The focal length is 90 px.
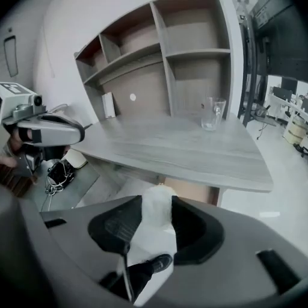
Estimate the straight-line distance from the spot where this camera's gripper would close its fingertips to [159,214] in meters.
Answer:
0.03

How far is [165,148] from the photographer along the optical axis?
0.27 meters

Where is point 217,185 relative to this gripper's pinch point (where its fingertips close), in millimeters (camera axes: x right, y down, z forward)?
(125, 12, 42)

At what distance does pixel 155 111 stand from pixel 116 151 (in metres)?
0.40

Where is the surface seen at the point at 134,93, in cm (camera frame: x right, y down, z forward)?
(-13.3, -40.6, 53.7)

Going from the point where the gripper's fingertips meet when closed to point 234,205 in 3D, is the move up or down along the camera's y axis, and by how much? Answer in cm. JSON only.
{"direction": "down", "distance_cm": 40.1}

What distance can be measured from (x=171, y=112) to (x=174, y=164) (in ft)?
0.98

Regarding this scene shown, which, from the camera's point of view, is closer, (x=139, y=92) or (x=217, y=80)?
(x=217, y=80)

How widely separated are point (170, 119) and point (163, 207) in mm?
398

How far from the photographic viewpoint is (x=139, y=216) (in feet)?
0.32

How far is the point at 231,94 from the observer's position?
23.9 cm

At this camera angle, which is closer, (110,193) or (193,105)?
(193,105)

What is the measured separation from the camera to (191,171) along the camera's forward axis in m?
0.19

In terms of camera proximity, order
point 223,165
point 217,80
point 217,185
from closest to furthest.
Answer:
point 217,185, point 223,165, point 217,80

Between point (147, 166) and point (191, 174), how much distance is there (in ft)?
0.35

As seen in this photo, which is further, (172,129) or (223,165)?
(172,129)

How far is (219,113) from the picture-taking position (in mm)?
220

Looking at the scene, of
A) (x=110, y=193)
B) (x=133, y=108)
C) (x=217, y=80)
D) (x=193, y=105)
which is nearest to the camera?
(x=217, y=80)

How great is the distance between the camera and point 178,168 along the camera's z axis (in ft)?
0.66

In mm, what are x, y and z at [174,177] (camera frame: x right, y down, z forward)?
(45, 52, 191)

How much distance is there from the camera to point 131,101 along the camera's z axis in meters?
0.59

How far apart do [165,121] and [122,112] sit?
1.519 ft

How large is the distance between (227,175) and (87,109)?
4.083ft

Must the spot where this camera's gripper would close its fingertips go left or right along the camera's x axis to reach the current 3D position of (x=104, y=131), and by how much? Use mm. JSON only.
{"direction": "left", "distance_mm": 310}

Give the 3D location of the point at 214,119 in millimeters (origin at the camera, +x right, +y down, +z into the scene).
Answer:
(189, -111, 237)

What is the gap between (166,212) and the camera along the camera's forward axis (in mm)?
97

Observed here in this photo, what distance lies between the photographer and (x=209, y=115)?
245 mm
